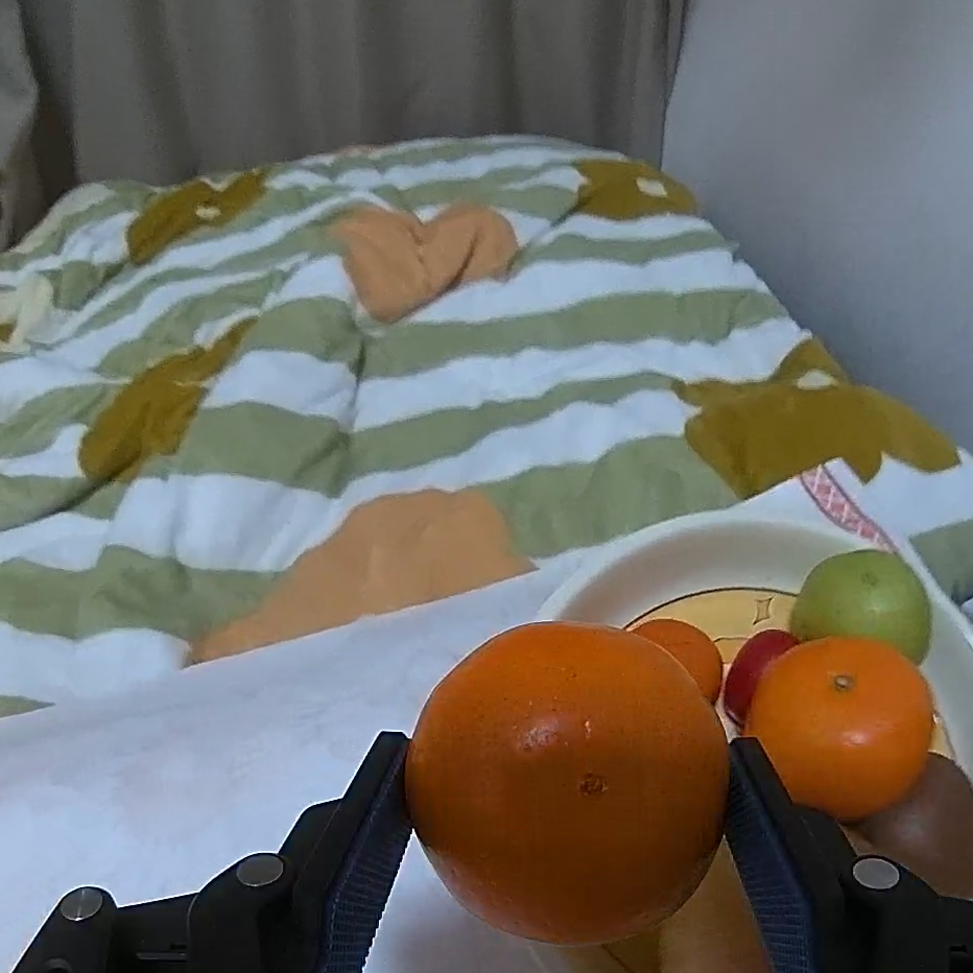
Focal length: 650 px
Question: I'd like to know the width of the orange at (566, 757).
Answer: ~5.3 cm

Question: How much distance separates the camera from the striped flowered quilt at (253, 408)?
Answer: ~46.2 cm

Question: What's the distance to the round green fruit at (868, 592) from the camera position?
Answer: ~19.9 cm

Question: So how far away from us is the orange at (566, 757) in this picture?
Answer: ~9.1 cm

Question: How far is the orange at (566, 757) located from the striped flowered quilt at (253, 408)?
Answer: ~48.1 cm

